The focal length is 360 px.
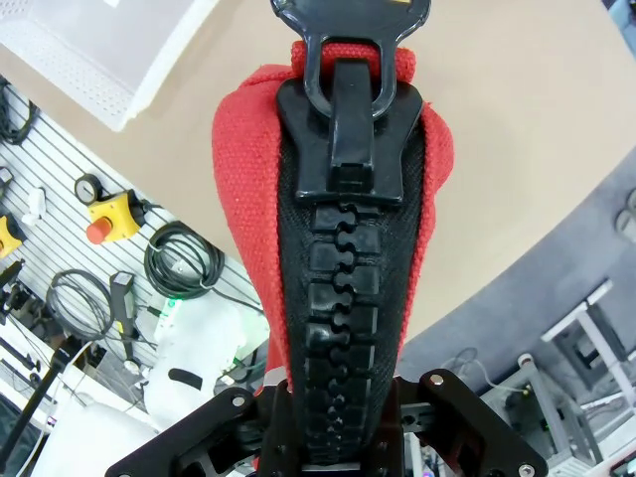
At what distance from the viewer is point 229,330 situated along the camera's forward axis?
654mm

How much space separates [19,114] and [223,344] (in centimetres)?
62.4

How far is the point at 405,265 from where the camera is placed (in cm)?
6.9

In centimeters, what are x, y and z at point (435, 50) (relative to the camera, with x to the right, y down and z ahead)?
(12.5, -20.8, 33.2)

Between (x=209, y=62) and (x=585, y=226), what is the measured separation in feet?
5.747

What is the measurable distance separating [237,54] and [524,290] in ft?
5.649

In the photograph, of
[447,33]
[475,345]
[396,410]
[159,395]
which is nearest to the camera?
[396,410]

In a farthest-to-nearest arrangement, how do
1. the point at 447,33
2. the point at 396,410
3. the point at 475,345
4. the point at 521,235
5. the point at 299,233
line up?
the point at 475,345
the point at 521,235
the point at 447,33
the point at 396,410
the point at 299,233

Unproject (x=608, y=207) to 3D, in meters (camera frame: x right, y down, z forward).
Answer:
(1.404, -0.184, 1.333)

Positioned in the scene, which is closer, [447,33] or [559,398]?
[447,33]

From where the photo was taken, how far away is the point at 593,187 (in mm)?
389

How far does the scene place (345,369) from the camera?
6.9 cm

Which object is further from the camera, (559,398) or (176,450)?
(559,398)

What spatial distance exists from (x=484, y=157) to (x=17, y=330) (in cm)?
106.6

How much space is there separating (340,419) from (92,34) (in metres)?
0.481

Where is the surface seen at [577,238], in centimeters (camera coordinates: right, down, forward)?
(125.5, -3.6, 142.9)

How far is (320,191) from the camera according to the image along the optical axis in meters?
0.063

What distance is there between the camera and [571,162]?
1.240ft

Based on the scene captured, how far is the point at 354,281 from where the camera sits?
65 mm

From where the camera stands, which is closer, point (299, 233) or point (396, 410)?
point (299, 233)

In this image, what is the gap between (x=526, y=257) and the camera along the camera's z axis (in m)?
1.500

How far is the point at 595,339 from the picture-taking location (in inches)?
54.75

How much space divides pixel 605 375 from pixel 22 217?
2.363 metres
